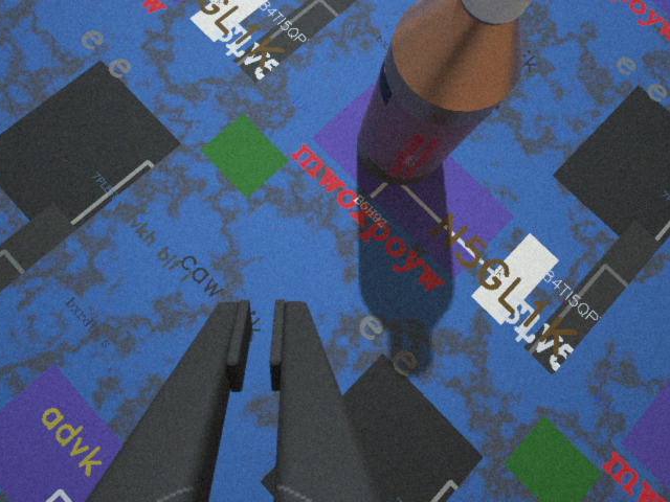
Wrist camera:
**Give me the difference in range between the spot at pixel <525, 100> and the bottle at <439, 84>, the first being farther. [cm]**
Approximately 13.9 centimeters.

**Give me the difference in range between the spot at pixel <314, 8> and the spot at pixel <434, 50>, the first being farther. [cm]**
Approximately 13.8 centimeters.

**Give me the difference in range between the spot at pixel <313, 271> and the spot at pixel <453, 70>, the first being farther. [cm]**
Approximately 9.8 centimeters.

